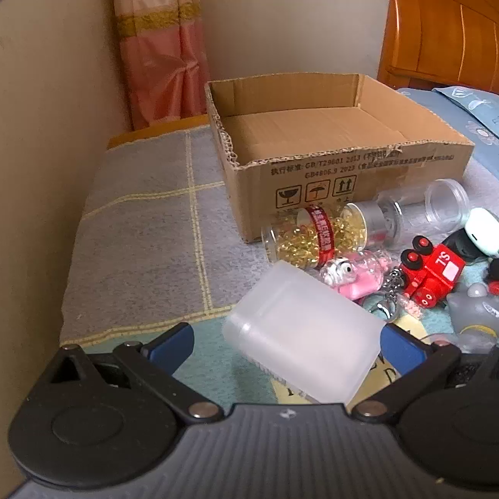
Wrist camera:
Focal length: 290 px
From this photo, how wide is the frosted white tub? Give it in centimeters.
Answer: Close to 8.1 centimetres.
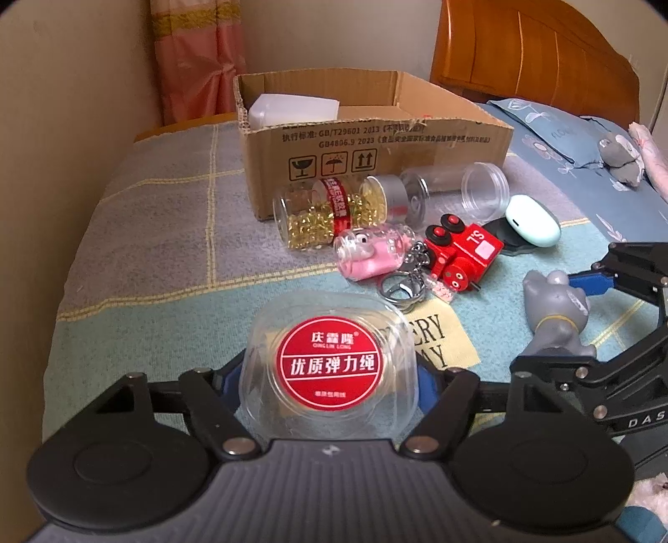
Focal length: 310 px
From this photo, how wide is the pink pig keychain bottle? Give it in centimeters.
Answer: Close to 3.1 centimetres.
